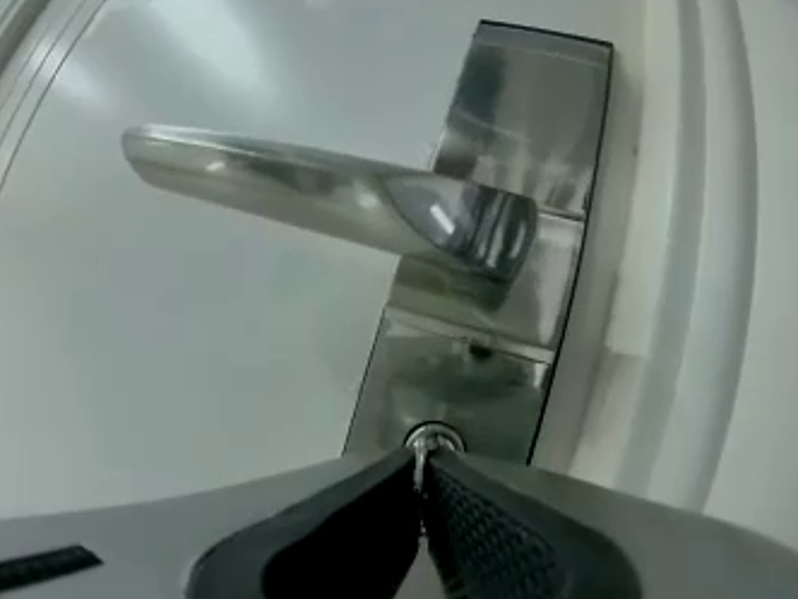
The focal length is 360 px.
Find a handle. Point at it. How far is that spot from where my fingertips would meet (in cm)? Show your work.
Where the fingertips would meet: at (405, 446), depth ≈ 10.7 cm
Handle: at (450, 222), depth ≈ 8.1 cm
Forward = object depth − fingertip depth = 8.1 − 10.7 = -2.6 cm
Right of the fingertips ≈ 1.2 cm
Down from the fingertips ≈ -6.5 cm
Straight-line distance = √(forward² + right² + down²) = √((-2.6)² + 1.2² + (-6.5)²) = 7.1 cm
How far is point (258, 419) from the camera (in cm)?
14.4
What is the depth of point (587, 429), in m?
0.119
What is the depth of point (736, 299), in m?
0.093
